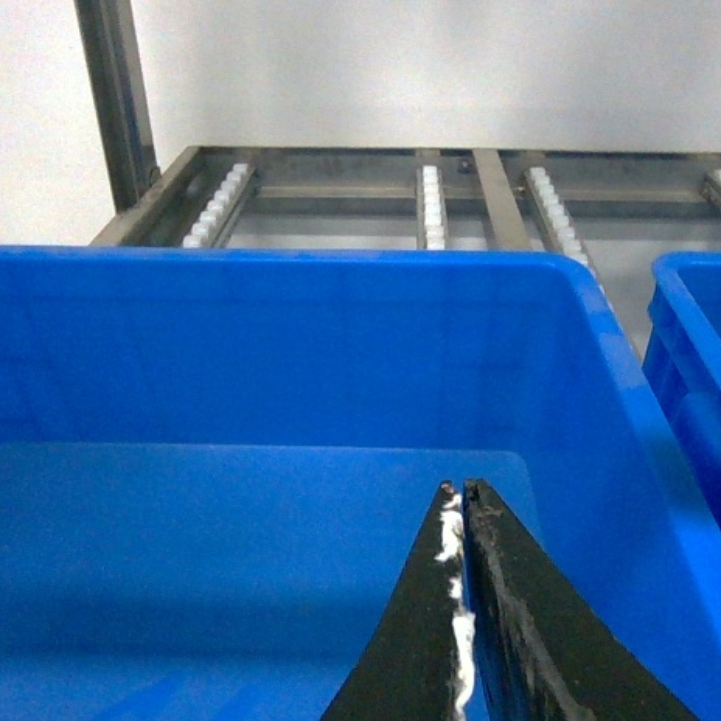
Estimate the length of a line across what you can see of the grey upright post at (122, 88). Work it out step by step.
True size ~ 6.5 cm
Endpoints: (93, 94), (144, 85)
Size in pixels = sqrt((144 - 93)**2 + (94 - 85)**2) = 52 px
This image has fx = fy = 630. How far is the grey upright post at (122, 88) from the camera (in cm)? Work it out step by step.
Distance from the camera = focal length * true size / size in pixels = 630 * 6.5 / 52 = 78.8 cm
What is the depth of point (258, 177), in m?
0.990
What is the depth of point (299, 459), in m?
0.456
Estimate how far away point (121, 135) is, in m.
0.801
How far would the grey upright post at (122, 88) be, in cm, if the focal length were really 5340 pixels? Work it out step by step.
Distance from the camera = focal length * true size / size in pixels = 5340 * 6.5 / 52 = 667.5 cm
